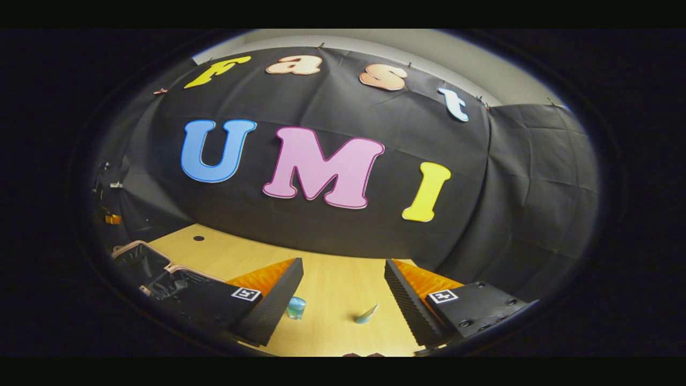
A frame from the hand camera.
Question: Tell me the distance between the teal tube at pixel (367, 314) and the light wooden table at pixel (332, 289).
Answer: 0.197 m

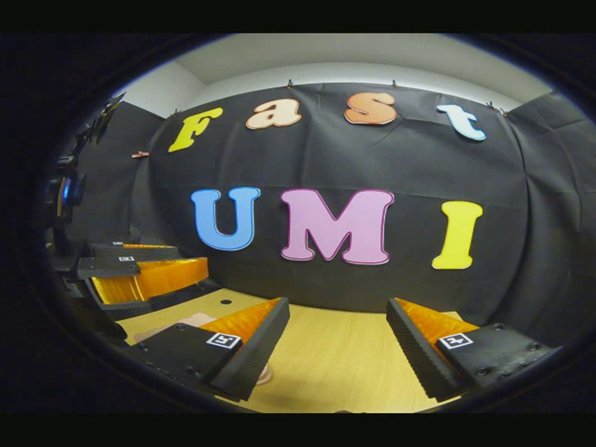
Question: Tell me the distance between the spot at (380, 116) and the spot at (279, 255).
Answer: 0.694 m

